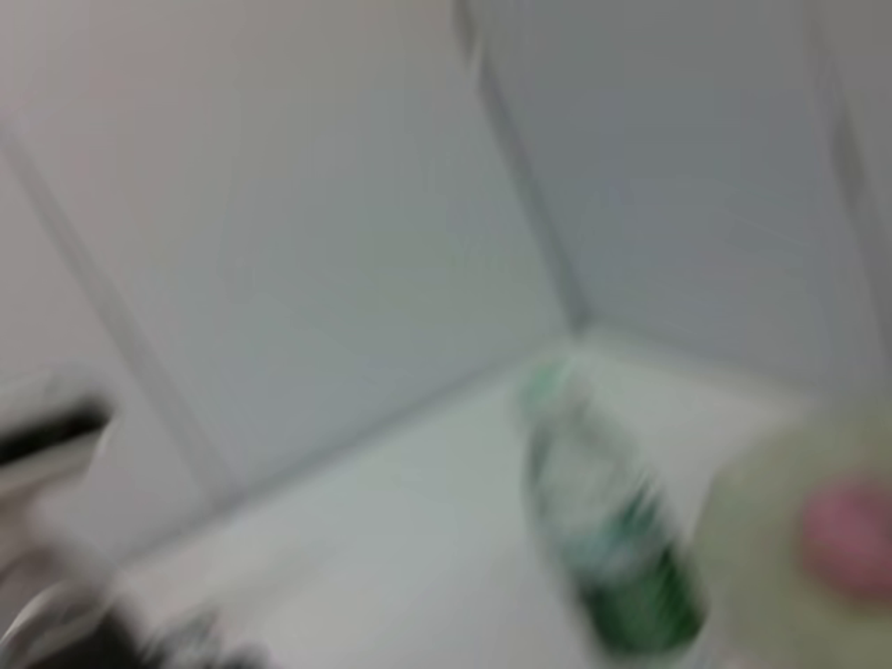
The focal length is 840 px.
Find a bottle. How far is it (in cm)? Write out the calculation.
Position in the image: (595, 498)
Edges: (555, 557), (661, 497)
Span in pixels = √((661 − 555)² + (557 − 497)²) = 122 px
Physical span ≈ 5.6 cm
Depth = focal length × physical span / span in pixels = 840 × 5.6 / 122 = 38.6 cm
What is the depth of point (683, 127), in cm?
59.0
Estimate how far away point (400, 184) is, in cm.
76.1
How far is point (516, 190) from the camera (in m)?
0.804
